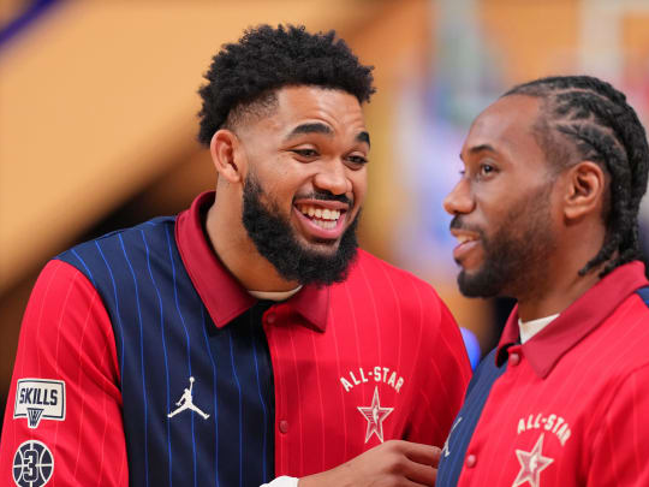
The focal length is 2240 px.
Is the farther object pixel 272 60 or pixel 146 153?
pixel 146 153

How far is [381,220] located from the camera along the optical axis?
45.2 feet

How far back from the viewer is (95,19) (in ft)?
47.4

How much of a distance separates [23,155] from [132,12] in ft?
3.82

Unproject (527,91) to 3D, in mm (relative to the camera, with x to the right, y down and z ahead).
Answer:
(436, -326, 4826)

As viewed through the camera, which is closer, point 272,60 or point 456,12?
point 272,60

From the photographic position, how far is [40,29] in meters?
14.5

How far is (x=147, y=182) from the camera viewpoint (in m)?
14.2

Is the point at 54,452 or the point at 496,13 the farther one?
the point at 496,13

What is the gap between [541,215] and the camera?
4.64 m

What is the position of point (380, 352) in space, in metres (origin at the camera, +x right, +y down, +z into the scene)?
(0.15, 0.29, 5.95)

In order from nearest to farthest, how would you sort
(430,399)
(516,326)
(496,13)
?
(516,326) < (430,399) < (496,13)

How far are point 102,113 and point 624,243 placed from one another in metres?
9.97

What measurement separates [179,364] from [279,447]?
0.32m

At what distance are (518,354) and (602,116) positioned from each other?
58 centimetres

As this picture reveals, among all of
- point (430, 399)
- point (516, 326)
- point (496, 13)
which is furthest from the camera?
point (496, 13)

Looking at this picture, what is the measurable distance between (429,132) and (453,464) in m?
9.12

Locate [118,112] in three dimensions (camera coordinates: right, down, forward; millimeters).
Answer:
(-1321, -840, 14397)

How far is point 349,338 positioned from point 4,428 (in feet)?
3.19

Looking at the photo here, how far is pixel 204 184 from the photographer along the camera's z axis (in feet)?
46.1

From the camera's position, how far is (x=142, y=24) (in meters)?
14.3

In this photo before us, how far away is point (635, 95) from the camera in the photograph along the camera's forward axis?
14.3 meters

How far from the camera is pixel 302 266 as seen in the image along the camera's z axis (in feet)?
18.8
